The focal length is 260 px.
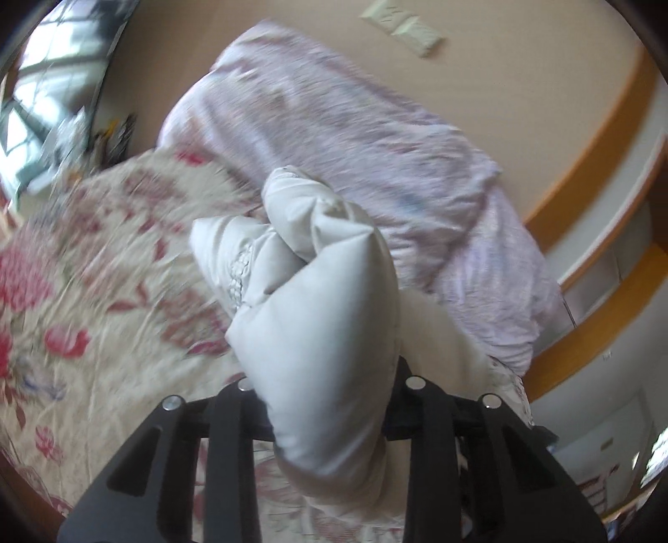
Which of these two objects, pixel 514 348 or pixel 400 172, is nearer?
pixel 400 172

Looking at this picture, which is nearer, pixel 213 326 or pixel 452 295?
pixel 213 326

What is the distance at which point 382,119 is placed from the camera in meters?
0.407

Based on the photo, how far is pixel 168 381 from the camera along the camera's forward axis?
160 mm

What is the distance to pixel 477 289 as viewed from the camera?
0.529 meters

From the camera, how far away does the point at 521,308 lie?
53.6 centimetres

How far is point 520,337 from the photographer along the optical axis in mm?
575

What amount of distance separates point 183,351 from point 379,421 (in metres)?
0.184

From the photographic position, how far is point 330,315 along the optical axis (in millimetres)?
68

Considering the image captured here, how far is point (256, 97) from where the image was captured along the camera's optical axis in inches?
14.52

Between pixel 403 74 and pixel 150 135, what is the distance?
723mm

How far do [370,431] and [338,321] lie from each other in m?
0.038

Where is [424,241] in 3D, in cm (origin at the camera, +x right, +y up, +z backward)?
(17.8, 6.0, -47.2)

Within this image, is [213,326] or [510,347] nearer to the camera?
[213,326]

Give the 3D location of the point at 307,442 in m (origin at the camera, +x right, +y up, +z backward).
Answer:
(-0.008, -0.053, -0.067)

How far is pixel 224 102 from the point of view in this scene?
35.5 cm

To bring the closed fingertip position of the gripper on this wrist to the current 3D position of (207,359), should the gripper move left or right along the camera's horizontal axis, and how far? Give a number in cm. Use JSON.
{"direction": "left", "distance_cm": 10.9}

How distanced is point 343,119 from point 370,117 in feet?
0.162

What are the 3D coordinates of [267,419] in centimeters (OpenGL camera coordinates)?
(-2.1, -4.7, -7.0)

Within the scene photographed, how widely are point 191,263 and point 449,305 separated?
1.690 feet

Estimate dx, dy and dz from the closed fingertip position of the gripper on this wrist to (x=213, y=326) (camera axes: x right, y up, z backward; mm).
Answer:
(-113, -16, -90)

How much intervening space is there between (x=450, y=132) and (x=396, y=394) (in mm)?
552

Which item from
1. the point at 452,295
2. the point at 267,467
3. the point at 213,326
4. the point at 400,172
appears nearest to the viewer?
the point at 267,467

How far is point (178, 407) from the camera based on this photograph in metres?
0.064

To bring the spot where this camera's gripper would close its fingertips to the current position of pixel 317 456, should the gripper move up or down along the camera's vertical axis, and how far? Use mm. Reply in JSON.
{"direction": "down", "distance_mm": 24}

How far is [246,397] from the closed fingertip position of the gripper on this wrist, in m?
0.063

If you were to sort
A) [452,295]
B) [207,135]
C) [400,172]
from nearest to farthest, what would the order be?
[207,135] < [400,172] < [452,295]
